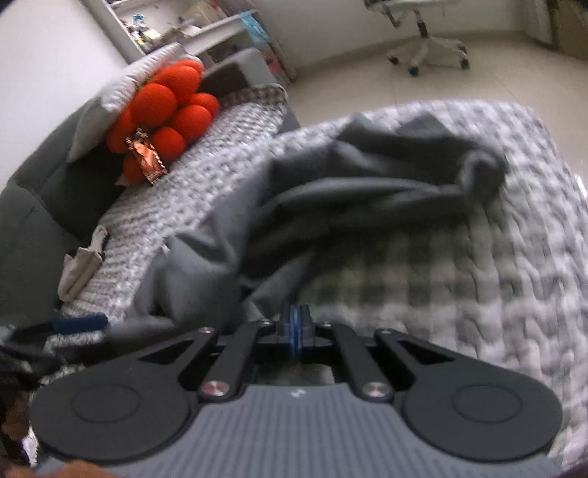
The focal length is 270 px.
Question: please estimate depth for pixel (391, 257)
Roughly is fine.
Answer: 8 in

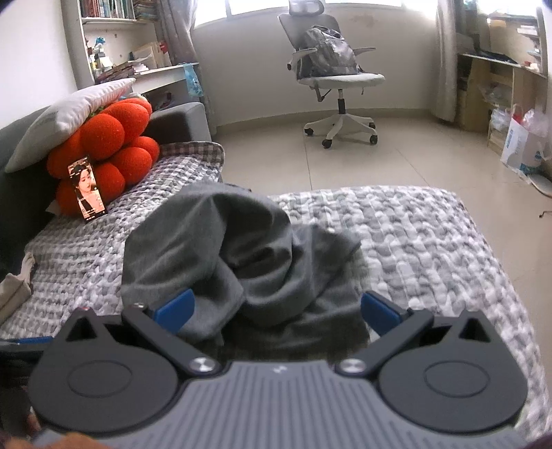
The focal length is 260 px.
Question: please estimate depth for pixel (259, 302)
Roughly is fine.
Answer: 9 in

